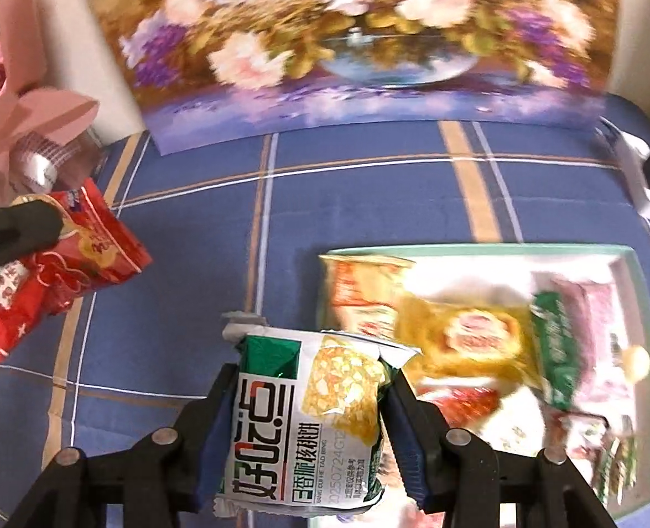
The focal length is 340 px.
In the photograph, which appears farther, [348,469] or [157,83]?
[157,83]

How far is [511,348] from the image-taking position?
0.19 metres

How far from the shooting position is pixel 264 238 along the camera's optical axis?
0.31 metres

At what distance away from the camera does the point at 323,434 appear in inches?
3.61

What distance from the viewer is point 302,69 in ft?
1.04

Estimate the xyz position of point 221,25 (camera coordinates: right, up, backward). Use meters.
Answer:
(-0.101, 0.246, -0.272)

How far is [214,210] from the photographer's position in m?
0.34

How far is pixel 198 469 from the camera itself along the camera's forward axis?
63 mm

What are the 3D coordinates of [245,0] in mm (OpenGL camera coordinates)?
(-73, 261, -253)

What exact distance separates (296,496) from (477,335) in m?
0.16

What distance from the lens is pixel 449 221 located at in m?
0.29

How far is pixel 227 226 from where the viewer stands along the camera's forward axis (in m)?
0.33

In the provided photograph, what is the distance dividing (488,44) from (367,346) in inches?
13.77

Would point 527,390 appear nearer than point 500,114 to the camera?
Yes

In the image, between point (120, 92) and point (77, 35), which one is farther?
point (120, 92)

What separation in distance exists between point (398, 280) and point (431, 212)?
10.5 centimetres

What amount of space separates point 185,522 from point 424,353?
23.0 centimetres

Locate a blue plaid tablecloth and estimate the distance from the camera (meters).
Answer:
(356,202), 0.317 meters
